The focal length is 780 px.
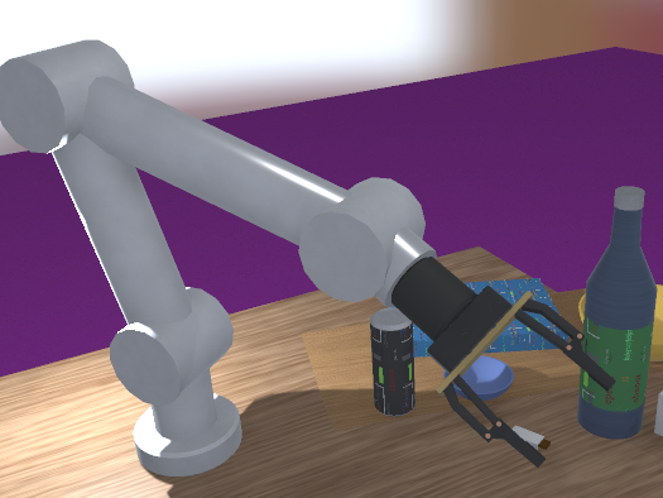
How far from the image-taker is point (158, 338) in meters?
0.85

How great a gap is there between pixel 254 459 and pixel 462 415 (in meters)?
0.32

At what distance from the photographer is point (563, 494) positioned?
85.5cm

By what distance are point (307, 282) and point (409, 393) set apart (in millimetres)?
2013

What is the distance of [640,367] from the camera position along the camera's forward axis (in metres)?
0.90

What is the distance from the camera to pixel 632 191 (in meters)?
0.84

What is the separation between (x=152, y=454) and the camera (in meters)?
0.92

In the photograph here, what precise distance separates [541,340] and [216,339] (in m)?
0.48

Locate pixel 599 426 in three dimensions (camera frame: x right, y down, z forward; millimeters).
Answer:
(320, 212, 935)

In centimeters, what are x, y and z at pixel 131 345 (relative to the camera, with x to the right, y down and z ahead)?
(-22.3, 10.8, 87.2)

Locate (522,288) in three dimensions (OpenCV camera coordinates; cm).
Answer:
(30.2, 6.3, 123.4)

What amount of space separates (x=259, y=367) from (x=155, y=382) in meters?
0.27

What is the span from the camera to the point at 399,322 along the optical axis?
95.1cm

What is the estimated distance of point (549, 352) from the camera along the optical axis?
3.657 ft

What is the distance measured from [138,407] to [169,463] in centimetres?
16.8

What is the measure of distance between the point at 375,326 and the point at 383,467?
0.540 feet

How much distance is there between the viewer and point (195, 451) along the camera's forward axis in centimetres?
91.2

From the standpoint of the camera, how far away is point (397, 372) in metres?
0.97
